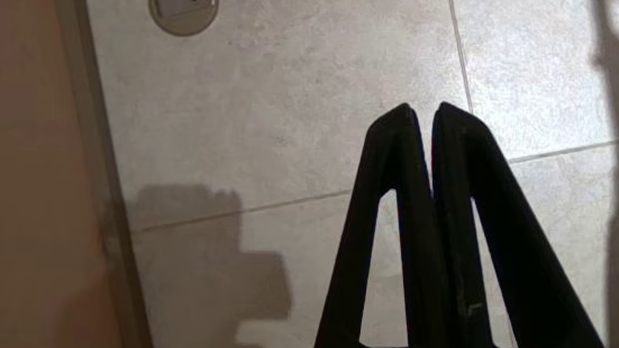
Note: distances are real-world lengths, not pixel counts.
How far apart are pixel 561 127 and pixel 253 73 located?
26.4 centimetres

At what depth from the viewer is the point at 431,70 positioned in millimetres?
608

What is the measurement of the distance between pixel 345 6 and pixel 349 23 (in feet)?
0.048

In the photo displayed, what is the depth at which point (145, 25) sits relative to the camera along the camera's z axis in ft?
2.030

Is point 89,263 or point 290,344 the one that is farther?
point 290,344

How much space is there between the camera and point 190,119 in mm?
619

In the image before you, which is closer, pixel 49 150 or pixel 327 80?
pixel 49 150

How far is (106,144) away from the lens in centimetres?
60.7

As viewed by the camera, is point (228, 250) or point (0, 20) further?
point (228, 250)

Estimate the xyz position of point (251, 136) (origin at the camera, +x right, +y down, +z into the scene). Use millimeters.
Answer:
(-52, -32, 617)

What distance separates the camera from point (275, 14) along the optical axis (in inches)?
24.16

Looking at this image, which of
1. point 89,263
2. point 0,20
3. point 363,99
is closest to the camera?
point 0,20

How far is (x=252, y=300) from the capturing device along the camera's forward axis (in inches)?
24.44

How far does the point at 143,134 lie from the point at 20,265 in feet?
0.661

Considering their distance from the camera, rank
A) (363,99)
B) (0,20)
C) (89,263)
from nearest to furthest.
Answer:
(0,20), (89,263), (363,99)

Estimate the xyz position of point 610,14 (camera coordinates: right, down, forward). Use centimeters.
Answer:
(25.2, -13.6, 59.9)

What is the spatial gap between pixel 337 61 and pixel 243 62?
0.261 feet

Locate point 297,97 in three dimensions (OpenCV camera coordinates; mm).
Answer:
(-14, -65, 614)

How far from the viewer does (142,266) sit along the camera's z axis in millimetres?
624

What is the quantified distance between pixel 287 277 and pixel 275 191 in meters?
0.074

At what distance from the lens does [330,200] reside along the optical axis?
2.021ft

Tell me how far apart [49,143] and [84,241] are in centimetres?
7.7

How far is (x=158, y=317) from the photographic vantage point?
0.625 meters
